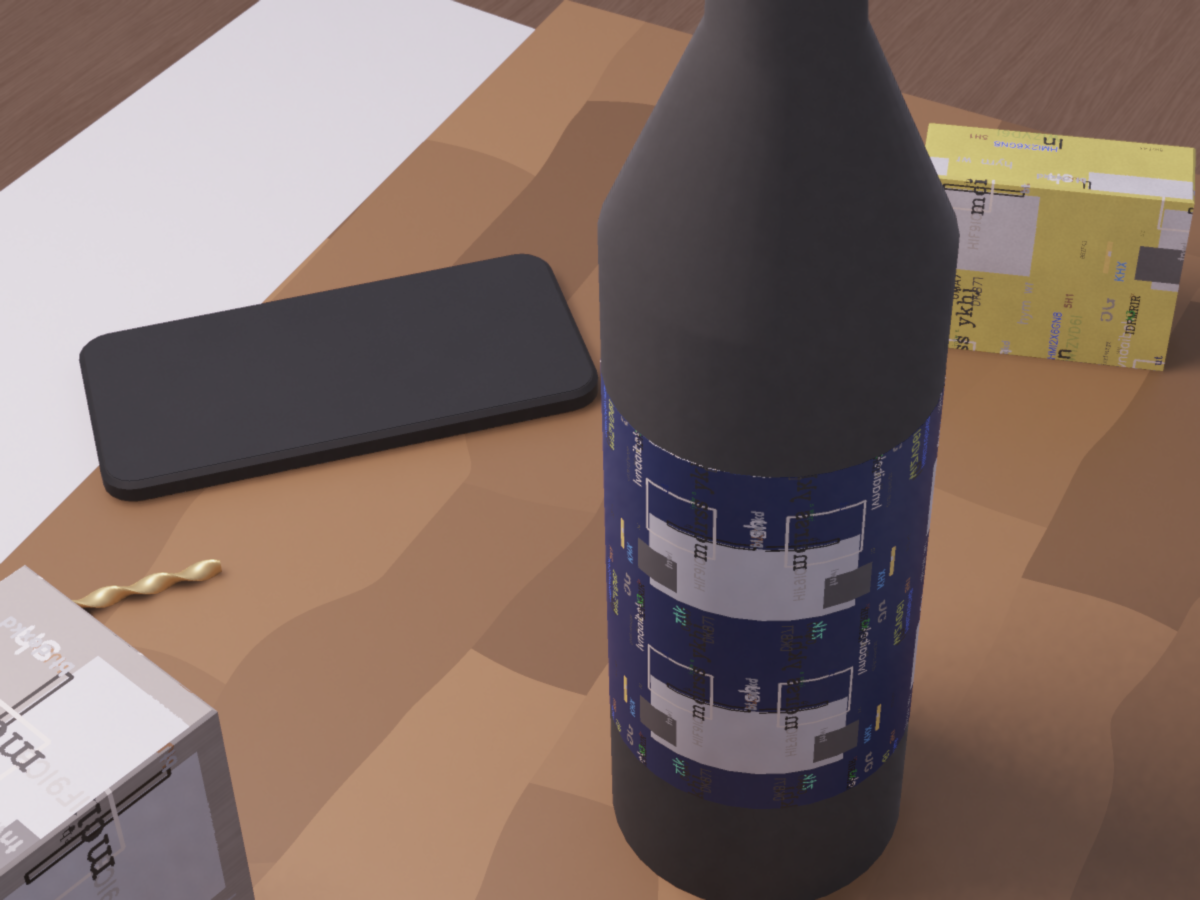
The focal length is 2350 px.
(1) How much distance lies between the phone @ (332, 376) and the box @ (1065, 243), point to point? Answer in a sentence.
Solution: The distance is about 22.9 cm.
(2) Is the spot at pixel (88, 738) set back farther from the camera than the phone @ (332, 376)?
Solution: No.
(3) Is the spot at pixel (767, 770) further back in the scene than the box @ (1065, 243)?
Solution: No.
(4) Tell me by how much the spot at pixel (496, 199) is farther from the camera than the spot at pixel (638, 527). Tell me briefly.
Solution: 29.1 cm farther.
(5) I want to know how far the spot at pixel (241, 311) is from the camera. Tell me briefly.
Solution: Somewhere near 75.8 cm.
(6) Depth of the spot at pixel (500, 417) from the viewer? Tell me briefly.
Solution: 72.3 cm or so.
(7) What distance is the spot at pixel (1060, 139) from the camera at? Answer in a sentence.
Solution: It's roughly 71.8 cm from the lens.
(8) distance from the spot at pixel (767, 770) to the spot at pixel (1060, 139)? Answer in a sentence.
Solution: It's about 25.6 cm.
